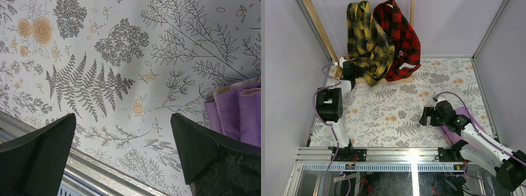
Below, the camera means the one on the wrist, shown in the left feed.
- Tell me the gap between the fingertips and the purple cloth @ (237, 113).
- 0.111 metres.
